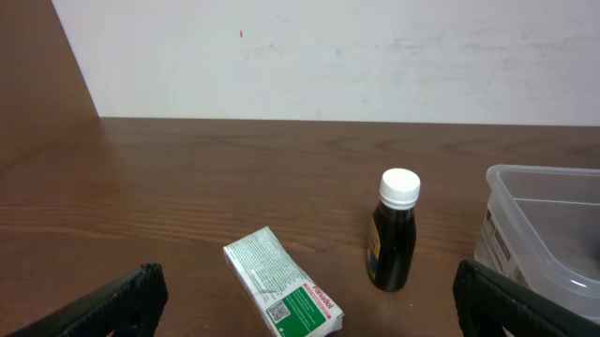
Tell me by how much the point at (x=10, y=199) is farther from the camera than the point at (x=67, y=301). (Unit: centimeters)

14.2

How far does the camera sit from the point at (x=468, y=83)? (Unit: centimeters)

53.4

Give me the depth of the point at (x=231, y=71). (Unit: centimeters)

57.8

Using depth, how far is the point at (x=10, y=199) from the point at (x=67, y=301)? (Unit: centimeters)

25.0

